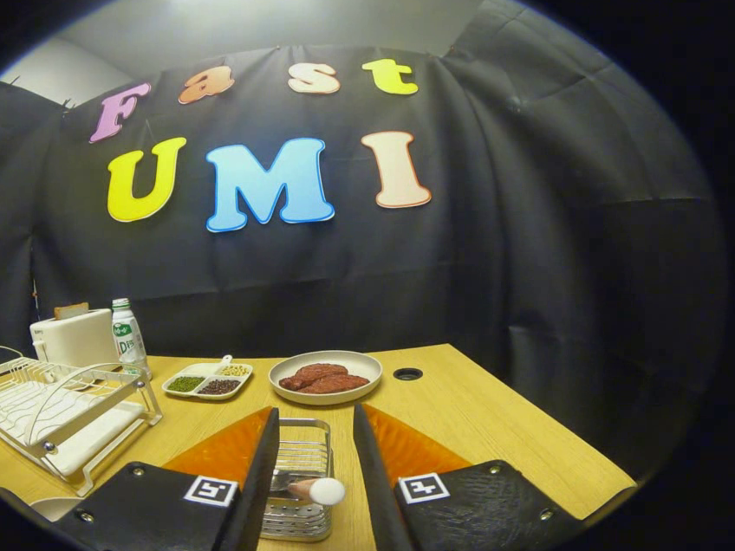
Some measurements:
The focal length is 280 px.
The camera sees the spot at pixel (175,171) at a depth of sixty-five centimetres.
Seen from the camera, the spot at pixel (323,110) lies at a depth of seventy-six centimetres.
By my estimate, the spot at pixel (347,152) is seventy-six centimetres from the camera.
The straight-line distance between the spot at pixel (482,172) and the spot at pixel (315,301) is sixty-eight centimetres.
The Euclidean distance from the spot at pixel (175,171) to the spot at pixel (325,236) measures fifty-two centimetres.
Along the camera's viewing axis, the spot at pixel (315,301) is seventy-three centimetres out.
